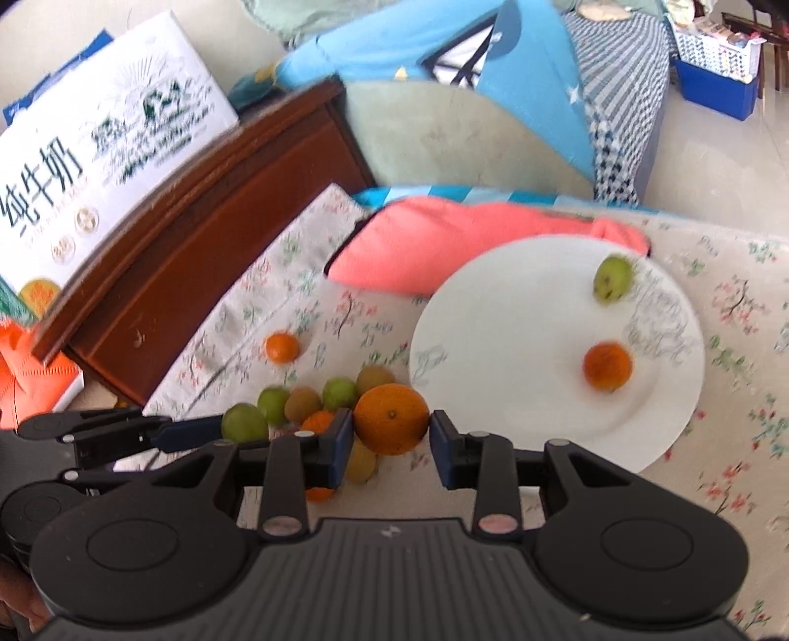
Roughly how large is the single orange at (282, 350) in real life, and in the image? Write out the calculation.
Actual size: about 3.1 cm
Endpoints: (281, 331), (284, 365)
Size in pixels = sqrt((284 - 281)^2 + (365 - 331)^2) = 34 px
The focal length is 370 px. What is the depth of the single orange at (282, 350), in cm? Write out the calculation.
Depth = focal length * actual size / size in pixels = 370 * 3.1 / 34 = 33.7 cm
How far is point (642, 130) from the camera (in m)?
0.55
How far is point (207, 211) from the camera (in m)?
0.36
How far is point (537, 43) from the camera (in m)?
0.24
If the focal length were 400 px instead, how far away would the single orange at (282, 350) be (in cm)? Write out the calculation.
Depth = focal length * actual size / size in pixels = 400 * 3.1 / 34 = 36.5 cm
